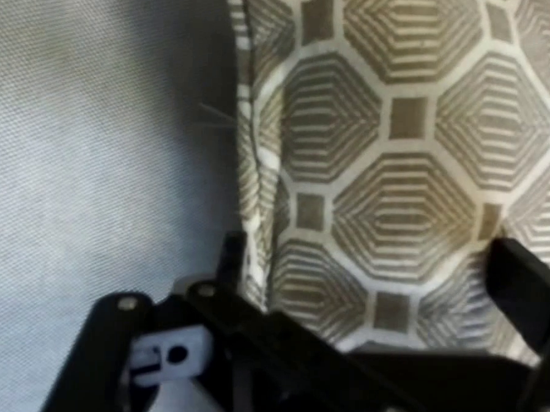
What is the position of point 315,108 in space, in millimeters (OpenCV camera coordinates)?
(14, -32, 150)

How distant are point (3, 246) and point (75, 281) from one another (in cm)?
2.9

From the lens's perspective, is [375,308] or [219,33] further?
[219,33]

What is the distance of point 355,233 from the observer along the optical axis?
14.9 centimetres

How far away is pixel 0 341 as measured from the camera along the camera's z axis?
0.162 meters

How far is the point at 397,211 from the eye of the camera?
0.484 feet

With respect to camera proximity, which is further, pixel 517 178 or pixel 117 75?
pixel 117 75

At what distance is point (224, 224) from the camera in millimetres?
221

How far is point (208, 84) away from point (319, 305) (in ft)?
0.387

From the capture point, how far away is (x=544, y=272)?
129 millimetres

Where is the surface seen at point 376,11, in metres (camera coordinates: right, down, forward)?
(0.033, -0.063, 0.145)

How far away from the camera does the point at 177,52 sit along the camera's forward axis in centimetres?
20.1

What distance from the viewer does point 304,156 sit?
0.152 m

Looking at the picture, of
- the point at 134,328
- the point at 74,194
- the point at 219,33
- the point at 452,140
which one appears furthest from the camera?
the point at 219,33

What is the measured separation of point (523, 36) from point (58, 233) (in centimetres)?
18.7

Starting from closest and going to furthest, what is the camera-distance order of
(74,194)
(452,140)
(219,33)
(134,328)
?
(134,328), (452,140), (74,194), (219,33)

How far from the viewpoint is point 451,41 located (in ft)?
0.484

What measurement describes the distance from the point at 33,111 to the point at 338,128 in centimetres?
11.2

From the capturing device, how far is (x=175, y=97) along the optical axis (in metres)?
0.202

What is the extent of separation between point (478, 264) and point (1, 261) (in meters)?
0.168

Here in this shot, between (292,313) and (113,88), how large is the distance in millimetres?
116

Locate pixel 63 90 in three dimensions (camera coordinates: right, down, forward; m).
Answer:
(-0.081, -0.045, 0.173)

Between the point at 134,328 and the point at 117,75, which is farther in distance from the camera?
the point at 117,75
